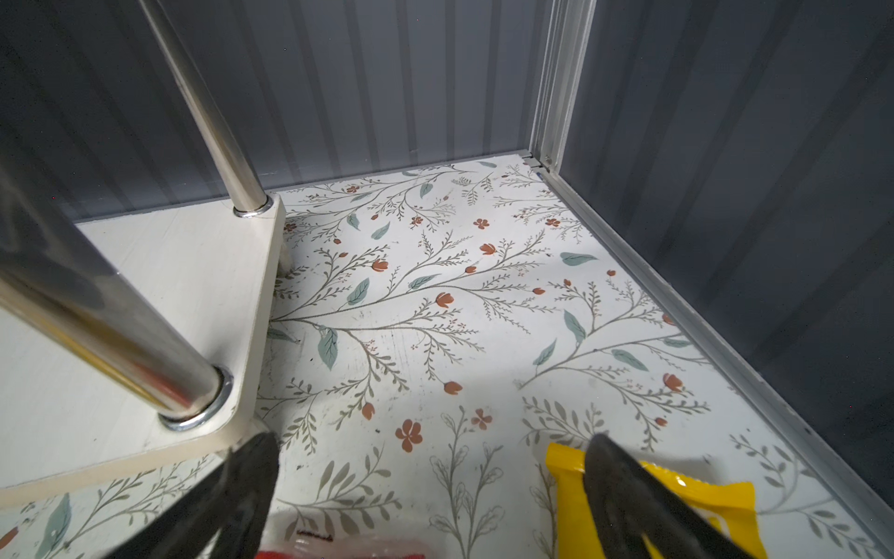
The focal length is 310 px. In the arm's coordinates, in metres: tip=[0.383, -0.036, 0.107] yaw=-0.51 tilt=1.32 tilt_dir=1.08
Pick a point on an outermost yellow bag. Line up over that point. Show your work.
Outermost yellow bag: pixel (736, 514)
Spot straight below the gripper: (435, 534)
Error right in the image ≈ 0.137 m
Error up in the image ≈ 0.000 m
Image right, in the arm's axes = (cos(yaw), sin(yaw)) = (cos(-0.51), sin(-0.51)) = (0.873, -0.488)
Image up, in the arm's axes = (-sin(yaw), cos(yaw)) = (0.488, 0.873)
Move = error right × image right + error up × image up = 0.137 × (0.873, -0.488) + 0.000 × (0.488, 0.873) = (0.120, -0.067) m
Goal = tip + move = (0.383, -0.036) + (0.120, -0.067) = (0.503, -0.103) m
Length of the move = √(0.120² + (-0.067)²) = 0.137 m
Lined up already (within 0.02 m)? 0.137 ≥ 0.02, so no
